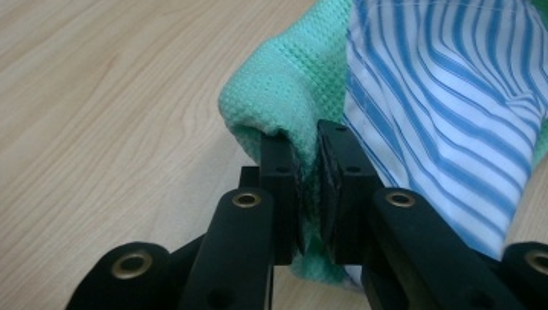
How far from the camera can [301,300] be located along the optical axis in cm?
14.7

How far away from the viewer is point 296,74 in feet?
0.346

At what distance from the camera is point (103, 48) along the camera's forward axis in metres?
0.223

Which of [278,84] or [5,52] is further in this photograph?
[5,52]

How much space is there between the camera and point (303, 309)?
0.479 feet

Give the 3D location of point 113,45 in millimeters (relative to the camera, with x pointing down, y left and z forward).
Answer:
(-75, 109, 224)

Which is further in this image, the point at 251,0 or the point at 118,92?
the point at 251,0

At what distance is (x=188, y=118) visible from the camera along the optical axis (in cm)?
19.5

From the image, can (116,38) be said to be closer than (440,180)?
No

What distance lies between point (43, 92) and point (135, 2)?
0.298 ft

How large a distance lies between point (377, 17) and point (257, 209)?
0.275ft

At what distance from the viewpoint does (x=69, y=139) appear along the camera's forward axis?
19.2cm

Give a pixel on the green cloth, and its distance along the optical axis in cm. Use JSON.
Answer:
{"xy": [292, 86], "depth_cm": 10.0}

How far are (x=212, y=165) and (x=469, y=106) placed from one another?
0.123 meters

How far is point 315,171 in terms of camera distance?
0.316ft

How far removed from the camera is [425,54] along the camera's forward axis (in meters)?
0.122

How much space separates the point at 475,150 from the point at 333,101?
0.053 metres

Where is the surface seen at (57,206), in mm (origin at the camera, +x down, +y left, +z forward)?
(27, 114, 174)
